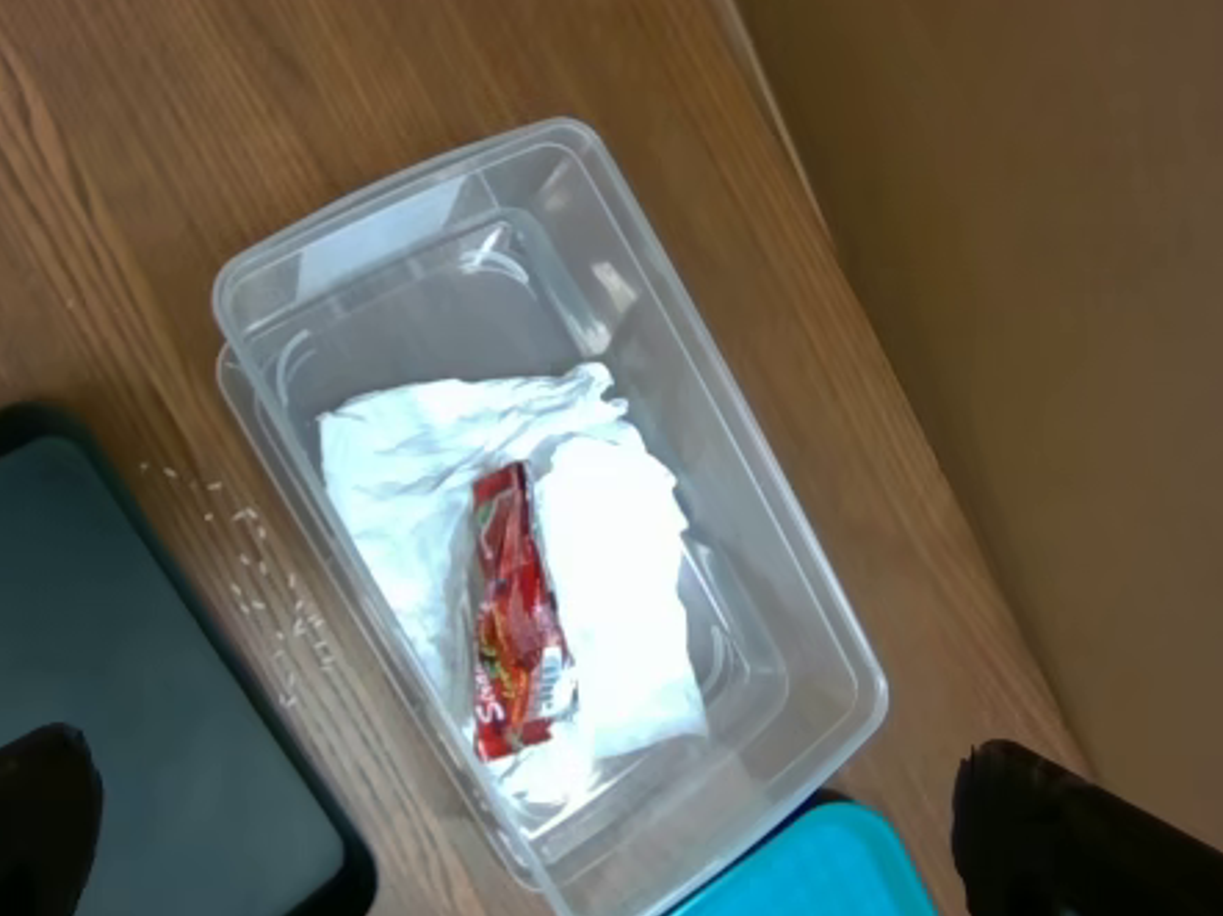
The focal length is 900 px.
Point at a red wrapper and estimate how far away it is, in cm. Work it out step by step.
Pixel: (524, 690)
Edges: (518, 463), (526, 745)
Size in the image = √((526 − 518)² + (745 − 463)²) = 282 px
Physical size ≈ 13.0 cm
Distance = focal length × physical size ÷ size in the image = 900 × 13.0 ÷ 282 = 41.5 cm
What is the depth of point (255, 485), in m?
0.435
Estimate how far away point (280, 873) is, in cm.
41.9
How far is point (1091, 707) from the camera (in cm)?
55.9
